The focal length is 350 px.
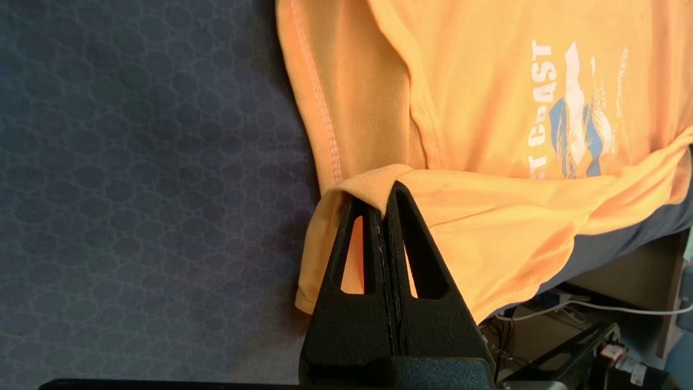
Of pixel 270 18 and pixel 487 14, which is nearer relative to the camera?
pixel 270 18

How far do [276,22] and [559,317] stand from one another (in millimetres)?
1445

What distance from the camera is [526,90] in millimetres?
215

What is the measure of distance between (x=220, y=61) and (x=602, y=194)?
0.307 metres

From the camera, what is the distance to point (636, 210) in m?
0.341

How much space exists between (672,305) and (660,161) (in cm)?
95.0

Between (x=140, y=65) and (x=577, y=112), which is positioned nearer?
(x=140, y=65)

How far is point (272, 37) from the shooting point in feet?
0.380

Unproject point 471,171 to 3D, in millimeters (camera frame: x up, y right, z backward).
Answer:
(15, 68, -189)

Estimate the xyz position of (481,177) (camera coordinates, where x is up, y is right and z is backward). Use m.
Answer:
(0.011, 0.069, -0.178)

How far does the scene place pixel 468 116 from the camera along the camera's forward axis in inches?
7.43

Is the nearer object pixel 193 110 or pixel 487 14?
pixel 193 110

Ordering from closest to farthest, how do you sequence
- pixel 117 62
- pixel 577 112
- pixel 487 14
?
1. pixel 117 62
2. pixel 487 14
3. pixel 577 112

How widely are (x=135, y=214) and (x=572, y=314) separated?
1.462m

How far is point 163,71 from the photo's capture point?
0.327ft

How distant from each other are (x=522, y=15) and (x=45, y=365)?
26.7 cm

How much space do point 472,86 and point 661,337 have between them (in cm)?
132.2

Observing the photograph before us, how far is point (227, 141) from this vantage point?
114mm

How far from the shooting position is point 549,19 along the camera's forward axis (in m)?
0.223

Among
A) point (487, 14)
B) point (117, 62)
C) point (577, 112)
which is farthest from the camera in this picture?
point (577, 112)

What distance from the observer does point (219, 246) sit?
12.1 cm

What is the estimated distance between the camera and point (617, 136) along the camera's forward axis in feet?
1.060

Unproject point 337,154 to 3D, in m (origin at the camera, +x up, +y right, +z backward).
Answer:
(0.018, -0.003, -0.136)
